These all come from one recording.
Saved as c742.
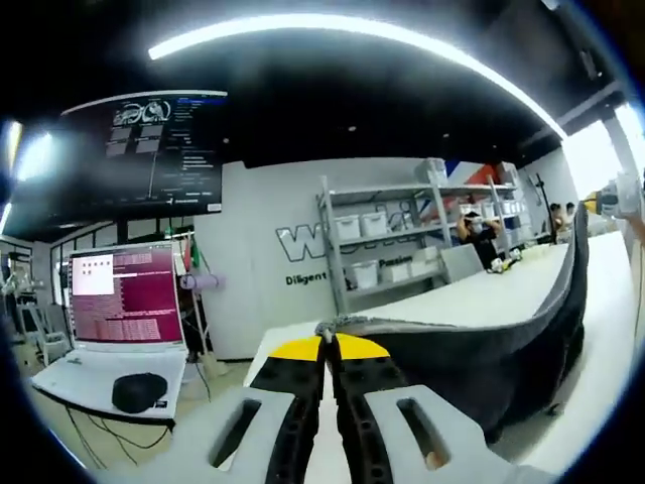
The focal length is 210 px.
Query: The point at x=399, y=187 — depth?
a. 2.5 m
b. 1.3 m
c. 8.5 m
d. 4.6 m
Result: a
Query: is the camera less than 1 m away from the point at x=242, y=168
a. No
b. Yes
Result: a
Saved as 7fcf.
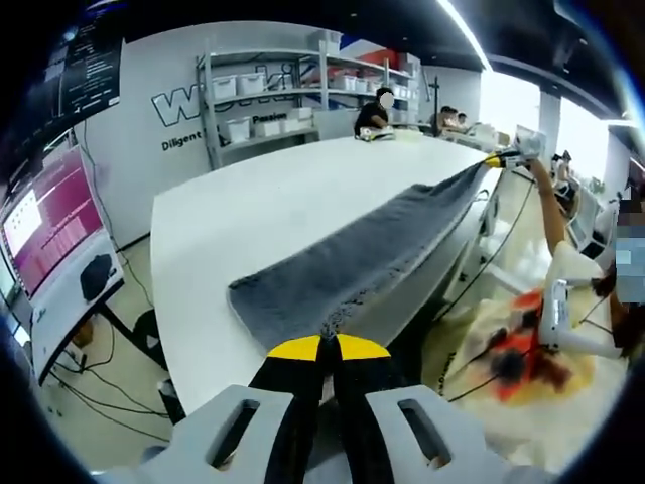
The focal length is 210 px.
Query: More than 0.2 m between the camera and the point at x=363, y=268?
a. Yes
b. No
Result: a
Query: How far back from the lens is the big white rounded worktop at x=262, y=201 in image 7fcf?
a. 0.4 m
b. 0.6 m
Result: b
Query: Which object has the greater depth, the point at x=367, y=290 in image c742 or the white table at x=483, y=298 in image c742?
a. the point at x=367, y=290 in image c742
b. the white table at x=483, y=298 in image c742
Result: a
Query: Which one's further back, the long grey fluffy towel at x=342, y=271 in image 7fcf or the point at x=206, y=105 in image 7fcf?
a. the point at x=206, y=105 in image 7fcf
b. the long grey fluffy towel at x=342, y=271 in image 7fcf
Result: a
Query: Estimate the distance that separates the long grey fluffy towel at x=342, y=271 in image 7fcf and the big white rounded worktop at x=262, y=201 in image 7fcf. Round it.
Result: 0.4 m
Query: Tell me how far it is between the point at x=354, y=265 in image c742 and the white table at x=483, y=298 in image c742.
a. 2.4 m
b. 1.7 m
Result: b
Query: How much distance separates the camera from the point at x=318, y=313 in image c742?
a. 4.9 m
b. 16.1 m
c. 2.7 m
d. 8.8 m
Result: c
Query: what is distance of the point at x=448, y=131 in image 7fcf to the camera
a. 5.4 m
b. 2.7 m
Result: b
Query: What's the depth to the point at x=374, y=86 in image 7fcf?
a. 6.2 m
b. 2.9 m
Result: b
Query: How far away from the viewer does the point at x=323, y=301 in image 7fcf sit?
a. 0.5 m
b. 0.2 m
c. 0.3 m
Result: c
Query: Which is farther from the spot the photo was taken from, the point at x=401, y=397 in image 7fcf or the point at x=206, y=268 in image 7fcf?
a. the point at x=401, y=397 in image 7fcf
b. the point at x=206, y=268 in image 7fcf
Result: b
